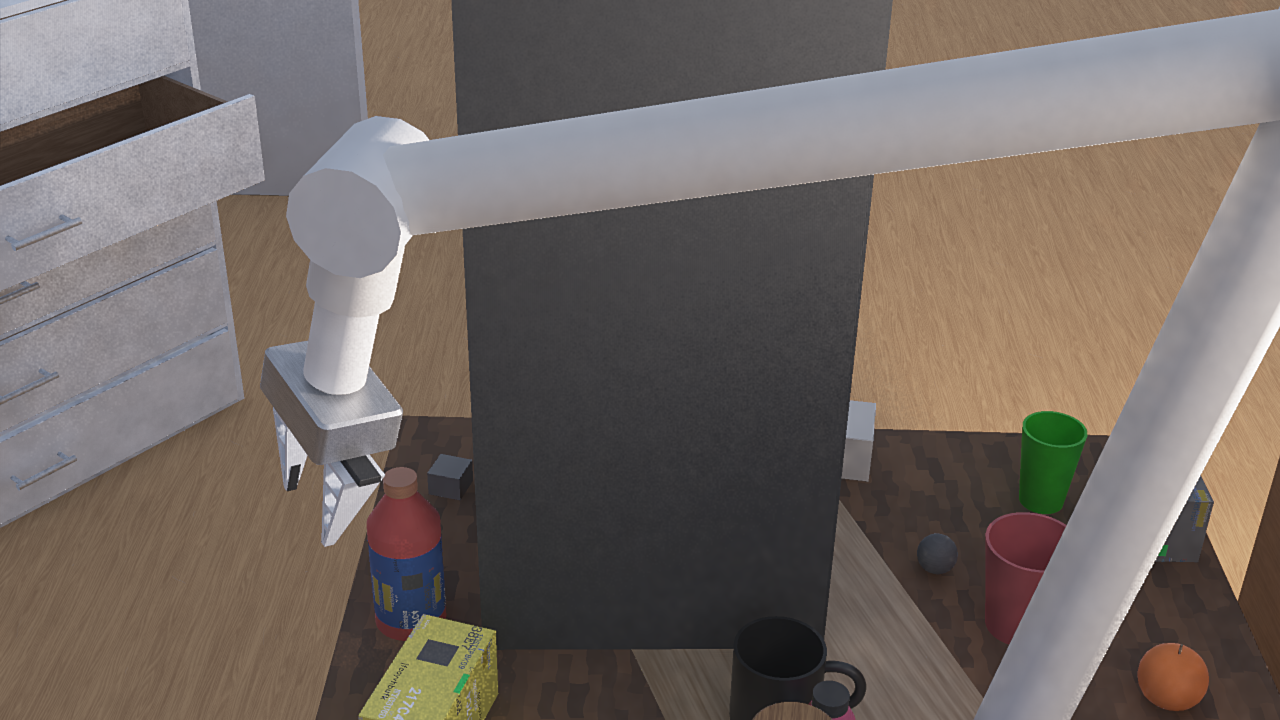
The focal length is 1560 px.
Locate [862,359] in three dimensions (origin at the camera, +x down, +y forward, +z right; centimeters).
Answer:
(-0.1, 305.0, 43.5)

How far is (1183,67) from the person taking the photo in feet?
2.474

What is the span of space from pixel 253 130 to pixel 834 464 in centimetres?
144.8

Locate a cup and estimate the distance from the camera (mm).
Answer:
[1011, 580], 1409 mm

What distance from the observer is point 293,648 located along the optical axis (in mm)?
2333

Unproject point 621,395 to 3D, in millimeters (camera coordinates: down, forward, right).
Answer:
(29, 1292, -15)

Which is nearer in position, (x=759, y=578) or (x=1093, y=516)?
(x=1093, y=516)

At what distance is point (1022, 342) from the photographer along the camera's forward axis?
122.64 inches

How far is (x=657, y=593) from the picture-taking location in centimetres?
140.8

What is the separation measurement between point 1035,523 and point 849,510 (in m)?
0.223

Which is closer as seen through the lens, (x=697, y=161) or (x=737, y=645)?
(x=697, y=161)

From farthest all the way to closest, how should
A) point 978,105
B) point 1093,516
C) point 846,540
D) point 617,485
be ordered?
point 846,540, point 617,485, point 1093,516, point 978,105

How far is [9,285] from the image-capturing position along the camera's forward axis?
2.216 m

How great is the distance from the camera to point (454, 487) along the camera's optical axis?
5.320 ft

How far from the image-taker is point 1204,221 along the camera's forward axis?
358.1cm

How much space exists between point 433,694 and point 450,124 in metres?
2.841

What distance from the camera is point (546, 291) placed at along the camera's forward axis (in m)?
1.238

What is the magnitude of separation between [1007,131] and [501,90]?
467mm
